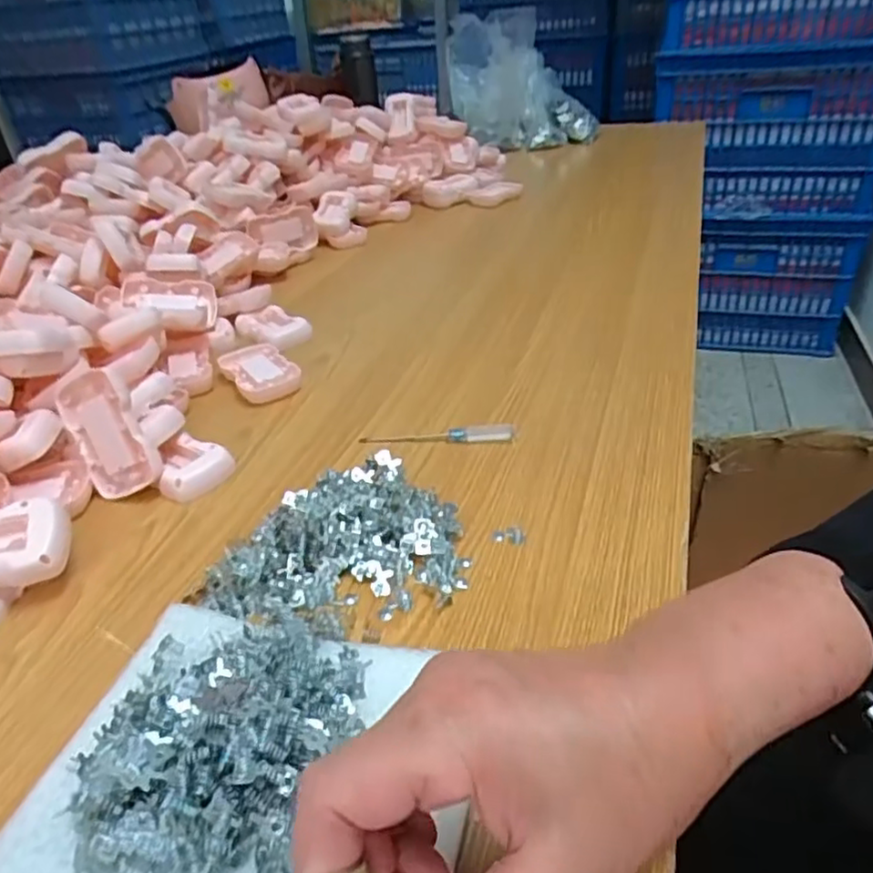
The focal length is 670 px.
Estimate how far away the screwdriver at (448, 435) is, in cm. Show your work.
Opposite edges: (359, 442), (514, 431)
Physical size across the view: about 11.9 cm
Size in the image = sqrt((514 - 359)^2 + (442 - 431)^2) = 155 px
Depth = focal length * physical size / size in the image = 670 * 11.9 / 155 = 51.4 cm
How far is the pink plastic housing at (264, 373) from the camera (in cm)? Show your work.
Opposite edges: (219, 371), (301, 371)
Physical size across the view: about 7.4 cm
Size in the image = 301 - 219 = 82 px
Depth = focal length * physical size / size in the image = 670 * 7.4 / 82 = 60.5 cm
